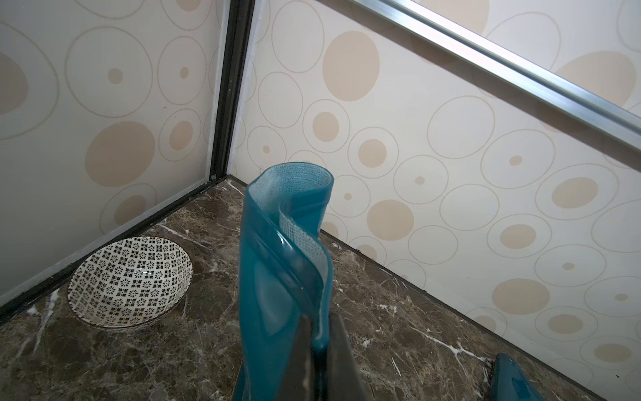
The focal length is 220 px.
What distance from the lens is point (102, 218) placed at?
36.7cm

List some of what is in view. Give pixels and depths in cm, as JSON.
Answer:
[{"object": "bowl", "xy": [128, 278], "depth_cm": 30.5}]

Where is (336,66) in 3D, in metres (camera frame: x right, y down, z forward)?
(0.034, -0.233, 0.419)

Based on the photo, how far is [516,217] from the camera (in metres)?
0.441

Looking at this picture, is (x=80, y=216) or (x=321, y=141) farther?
(x=321, y=141)

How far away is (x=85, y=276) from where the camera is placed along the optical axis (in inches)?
10.14

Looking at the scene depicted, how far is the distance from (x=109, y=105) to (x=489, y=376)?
30.42 inches

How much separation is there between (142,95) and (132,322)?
294 millimetres

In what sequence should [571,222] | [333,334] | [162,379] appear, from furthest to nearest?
1. [571,222]
2. [162,379]
3. [333,334]

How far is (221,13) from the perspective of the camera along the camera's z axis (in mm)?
393

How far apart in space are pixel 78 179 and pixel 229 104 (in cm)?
27.6

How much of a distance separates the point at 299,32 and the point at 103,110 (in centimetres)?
32.6

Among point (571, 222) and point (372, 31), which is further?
point (571, 222)

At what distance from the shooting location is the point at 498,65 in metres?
0.327

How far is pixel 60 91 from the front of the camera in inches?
9.66

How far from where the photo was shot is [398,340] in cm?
42.0

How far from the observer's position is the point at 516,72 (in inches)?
12.80

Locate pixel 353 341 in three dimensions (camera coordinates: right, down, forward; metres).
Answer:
(0.061, 0.226, 0.383)
